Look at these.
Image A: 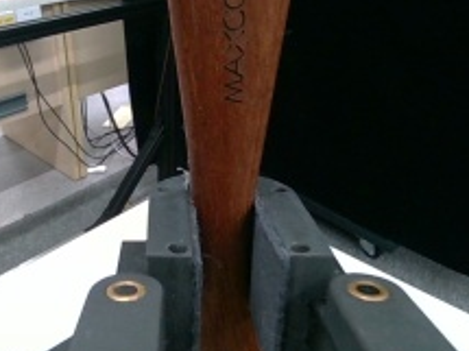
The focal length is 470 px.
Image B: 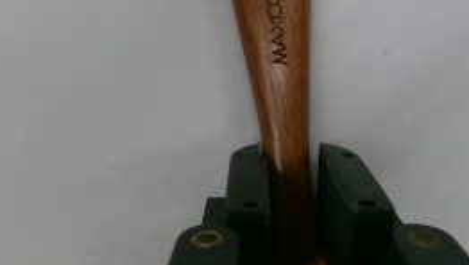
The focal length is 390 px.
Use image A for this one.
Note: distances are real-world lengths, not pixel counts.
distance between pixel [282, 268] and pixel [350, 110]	1.3 m
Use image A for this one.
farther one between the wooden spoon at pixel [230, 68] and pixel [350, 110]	Pixel [350, 110]
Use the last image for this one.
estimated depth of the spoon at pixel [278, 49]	0.1 m
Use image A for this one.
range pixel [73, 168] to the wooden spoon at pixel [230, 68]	1.8 m
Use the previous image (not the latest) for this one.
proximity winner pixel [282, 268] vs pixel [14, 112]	Pixel [282, 268]
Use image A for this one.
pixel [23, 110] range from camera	1.5 m
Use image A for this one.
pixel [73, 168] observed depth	1.7 m
